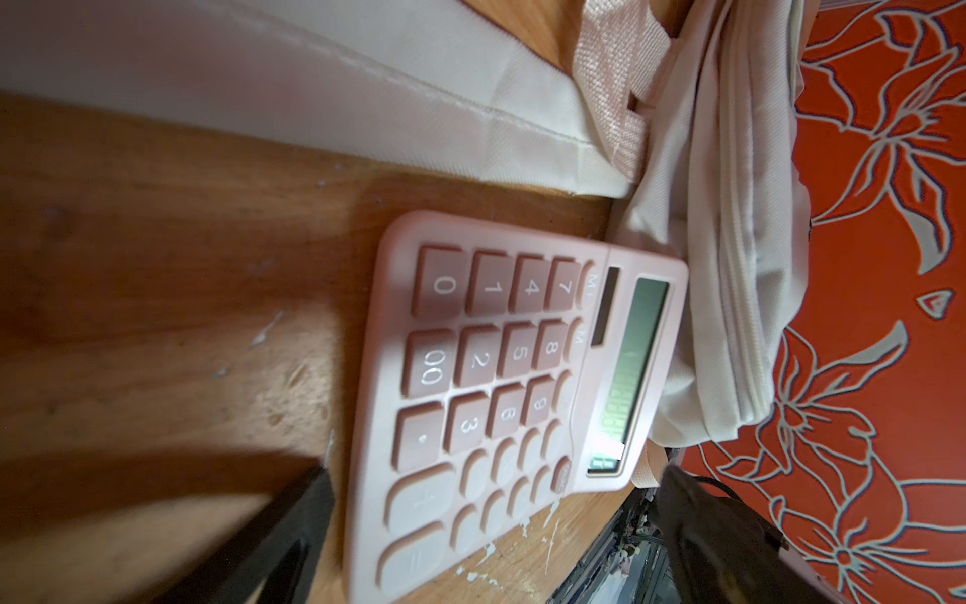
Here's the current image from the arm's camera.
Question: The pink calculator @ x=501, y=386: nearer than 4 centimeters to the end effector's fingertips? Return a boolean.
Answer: True

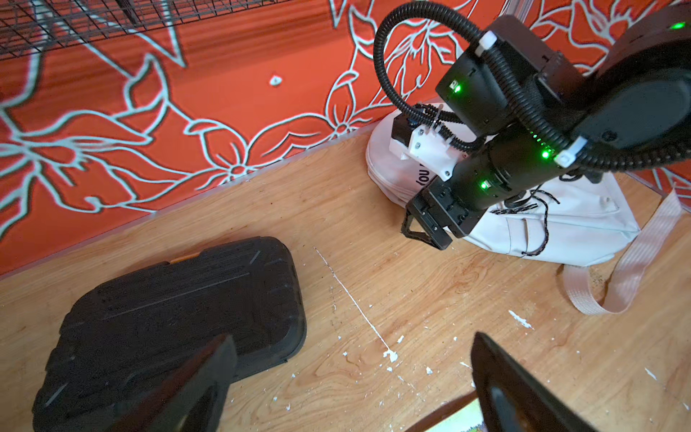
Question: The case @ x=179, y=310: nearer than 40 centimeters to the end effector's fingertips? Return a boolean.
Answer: True

